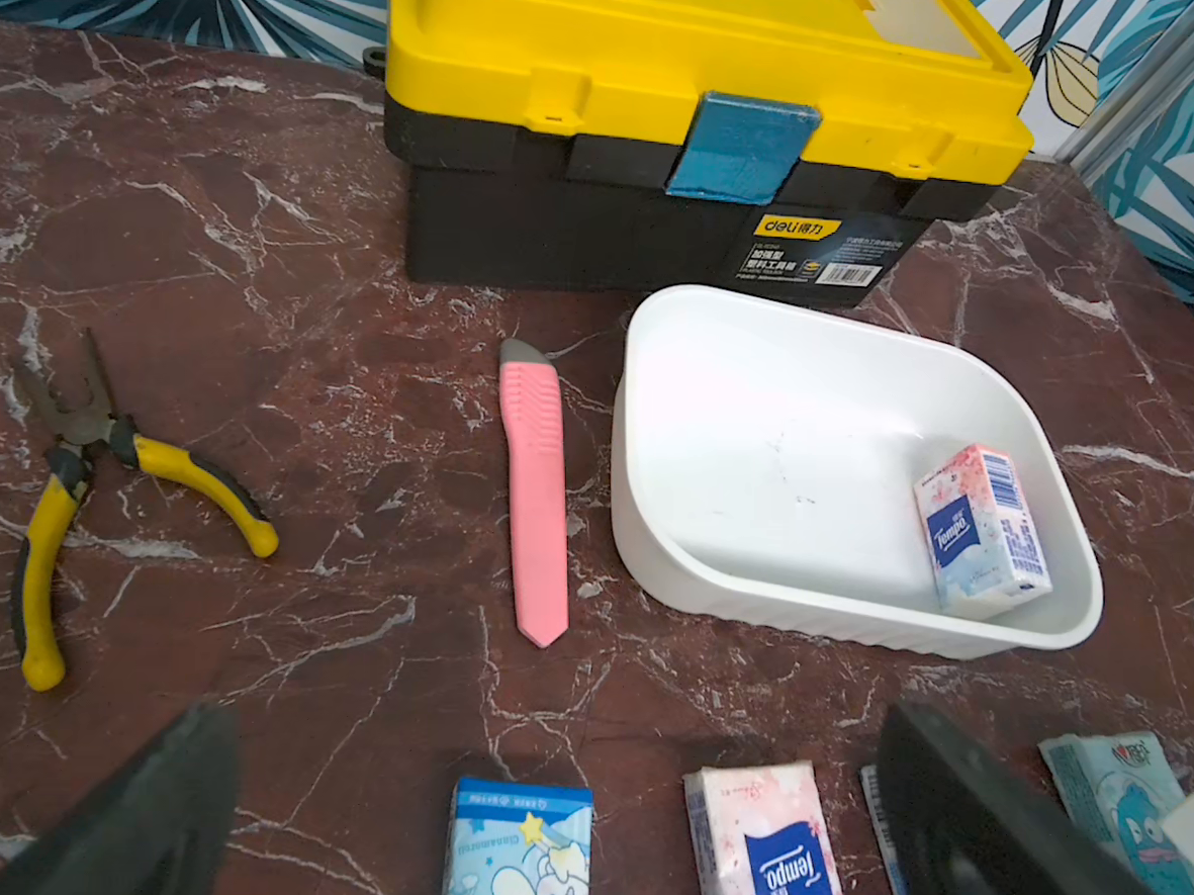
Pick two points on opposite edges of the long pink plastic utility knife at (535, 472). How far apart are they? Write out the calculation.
Real size ≈ 15.3 cm
Endpoints: (527, 344), (547, 645)
Size in the image = √((547 − 527)² + (645 − 344)²) = 302 px
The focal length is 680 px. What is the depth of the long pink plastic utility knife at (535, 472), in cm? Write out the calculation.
Depth = focal length × real size ÷ size in the image = 680 × 15.3 ÷ 302 = 34.5 cm
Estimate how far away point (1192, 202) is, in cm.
67.7
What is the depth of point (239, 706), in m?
0.275
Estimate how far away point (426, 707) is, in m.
0.291
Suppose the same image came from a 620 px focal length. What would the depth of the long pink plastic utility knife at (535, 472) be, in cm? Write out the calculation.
Depth = focal length × real size ÷ size in the image = 620 × 15.3 ÷ 302 = 31.4 cm
